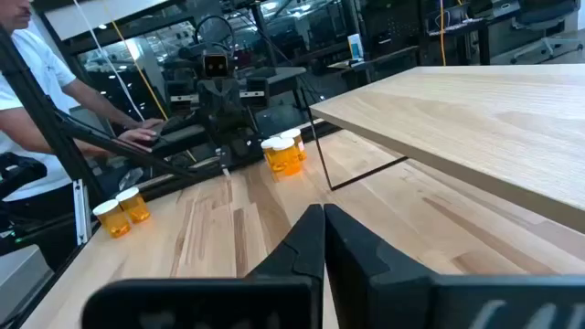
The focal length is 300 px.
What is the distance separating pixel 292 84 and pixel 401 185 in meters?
0.771

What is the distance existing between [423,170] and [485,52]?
319.4cm

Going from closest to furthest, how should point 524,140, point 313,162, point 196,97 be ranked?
point 524,140 < point 196,97 < point 313,162

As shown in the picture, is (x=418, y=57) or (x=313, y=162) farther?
(x=418, y=57)

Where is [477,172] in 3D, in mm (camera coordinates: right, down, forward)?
(100, 5, 164)

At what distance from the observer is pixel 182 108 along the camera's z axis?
548mm

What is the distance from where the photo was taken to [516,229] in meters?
0.306

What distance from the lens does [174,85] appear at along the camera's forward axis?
1.738ft

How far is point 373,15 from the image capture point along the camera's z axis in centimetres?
227.9

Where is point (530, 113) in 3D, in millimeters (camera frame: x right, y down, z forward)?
(160, -35, 202)

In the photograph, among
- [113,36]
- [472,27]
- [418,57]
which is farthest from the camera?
[113,36]

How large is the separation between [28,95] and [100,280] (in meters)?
0.423

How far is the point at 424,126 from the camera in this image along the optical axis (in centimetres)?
24.0

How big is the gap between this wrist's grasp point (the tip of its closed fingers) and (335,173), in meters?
0.453

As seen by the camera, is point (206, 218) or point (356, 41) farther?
point (356, 41)

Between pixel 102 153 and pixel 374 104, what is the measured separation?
680 millimetres

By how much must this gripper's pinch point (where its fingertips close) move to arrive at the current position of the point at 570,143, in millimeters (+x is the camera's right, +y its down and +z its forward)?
(137, -29, 49)

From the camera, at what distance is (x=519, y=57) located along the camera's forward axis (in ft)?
12.077

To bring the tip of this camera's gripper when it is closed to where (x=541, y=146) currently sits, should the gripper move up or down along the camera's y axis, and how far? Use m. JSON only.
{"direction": "up", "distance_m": 0.028}

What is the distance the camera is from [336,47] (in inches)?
122.86

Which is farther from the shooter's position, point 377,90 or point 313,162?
point 313,162

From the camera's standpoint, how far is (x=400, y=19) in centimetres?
230.8

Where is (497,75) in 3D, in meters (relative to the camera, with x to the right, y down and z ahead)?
(0.201, -0.089, 0.295)

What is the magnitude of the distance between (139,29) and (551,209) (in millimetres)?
4223

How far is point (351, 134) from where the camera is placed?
71.8 centimetres

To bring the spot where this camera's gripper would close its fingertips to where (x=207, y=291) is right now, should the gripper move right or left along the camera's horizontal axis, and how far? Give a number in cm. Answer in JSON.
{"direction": "left", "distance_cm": 2.1}

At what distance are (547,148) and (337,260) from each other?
155 millimetres
